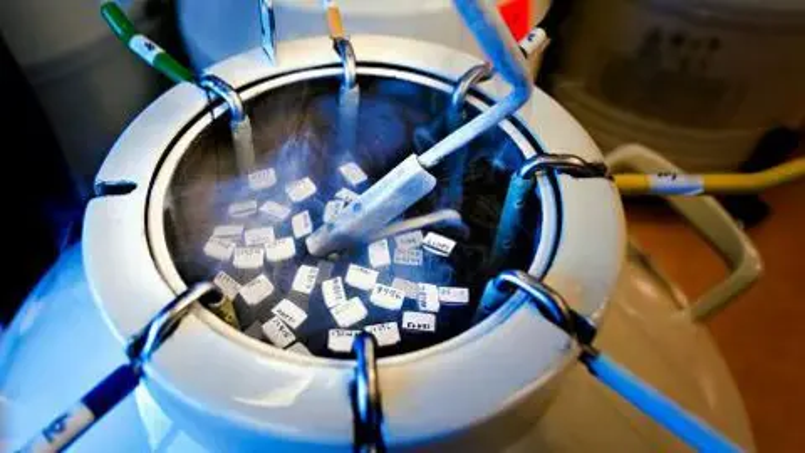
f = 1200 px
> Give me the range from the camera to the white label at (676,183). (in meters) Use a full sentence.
The distance from the camera to the white label at (676,183) is 0.391 metres.
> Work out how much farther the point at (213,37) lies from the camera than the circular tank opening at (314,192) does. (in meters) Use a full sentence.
With the circular tank opening at (314,192) set to zero depth, the point at (213,37) sits at 0.077 metres.
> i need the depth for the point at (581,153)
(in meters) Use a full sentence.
The camera sees the point at (581,153) at a depth of 0.366 metres.
